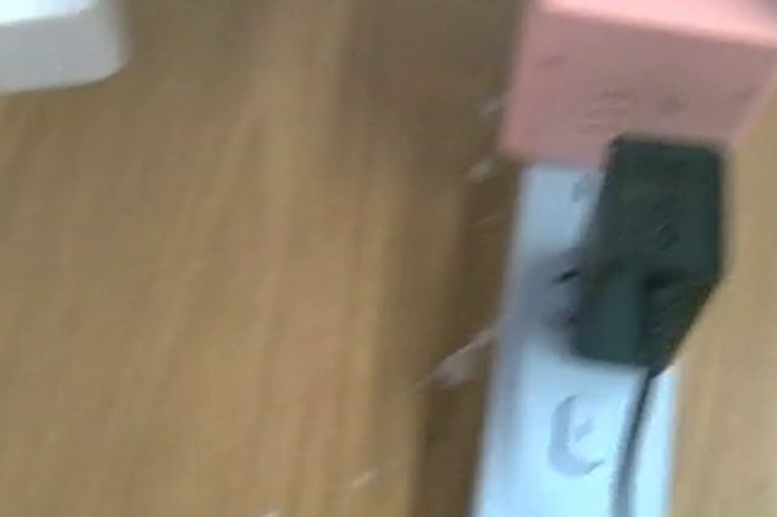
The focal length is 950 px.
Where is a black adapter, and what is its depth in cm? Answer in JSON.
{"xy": [650, 263], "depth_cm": 19.3}
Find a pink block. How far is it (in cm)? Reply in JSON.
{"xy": [667, 18], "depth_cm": 20.7}
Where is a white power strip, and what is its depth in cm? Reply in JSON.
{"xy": [30, 6], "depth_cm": 28.5}
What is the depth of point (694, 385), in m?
0.263
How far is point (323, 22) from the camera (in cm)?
32.0
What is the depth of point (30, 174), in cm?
29.7
